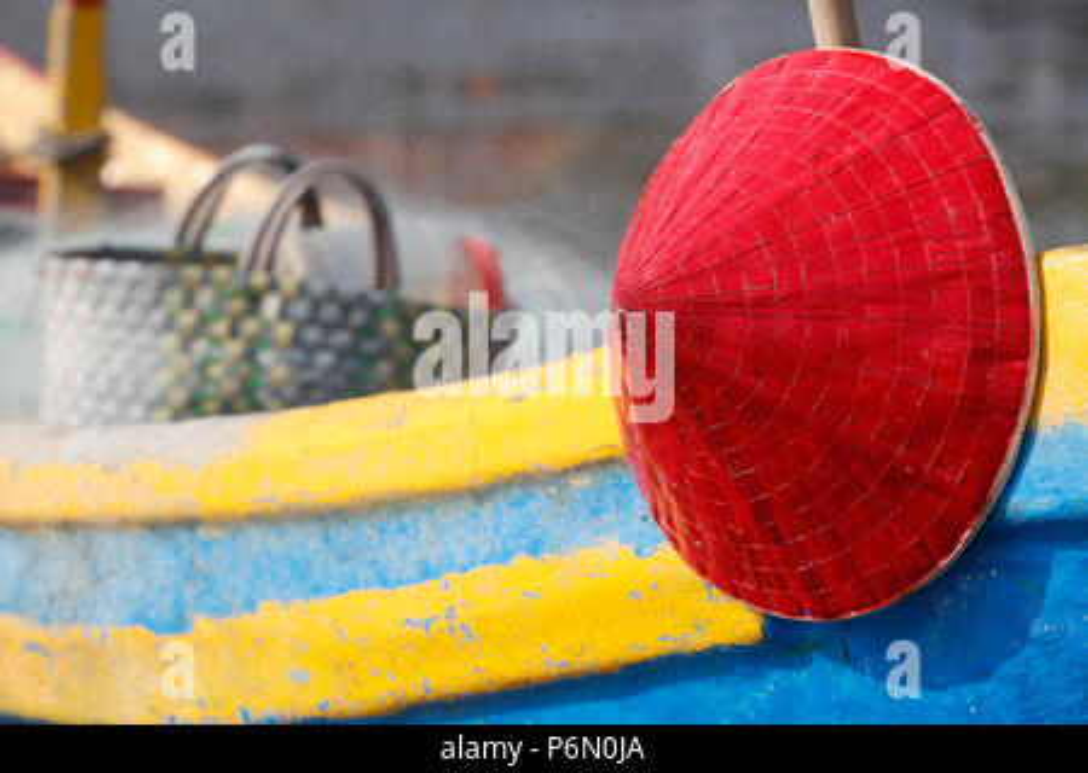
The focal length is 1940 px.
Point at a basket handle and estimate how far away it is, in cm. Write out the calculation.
Position in the image: (305, 189)
Edges: (267, 216), (390, 221)
Span in the image = √((390 - 267)² + (221 - 216)²) = 123 px
Actual span ≈ 12.0 cm
Distance from the camera = focal length × actual span / span in the image = 1940 × 12.0 / 123 = 189.3 cm
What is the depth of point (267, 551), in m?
1.67
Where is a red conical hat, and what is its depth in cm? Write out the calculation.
Position in the image: (830, 334)
Edges: (820, 619), (845, 49)
Span in the image = √((845 - 820)² + (619 - 49)²) = 571 px
Actual span ≈ 39.4 cm
Distance from the camera = focal length × actual span / span in the image = 1940 × 39.4 / 571 = 133.9 cm
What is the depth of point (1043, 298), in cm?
130.8
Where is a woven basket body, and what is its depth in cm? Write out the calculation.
Position in the image: (221, 322)
Edges: (47, 341), (467, 312)
Span in the image = √((467 - 47)² + (341 - 312)²) = 421 px
Actual span ≈ 39.5 cm
Distance from the camera = focal length × actual span / span in the image = 1940 × 39.5 / 421 = 182.0 cm
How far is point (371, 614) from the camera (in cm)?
161.3
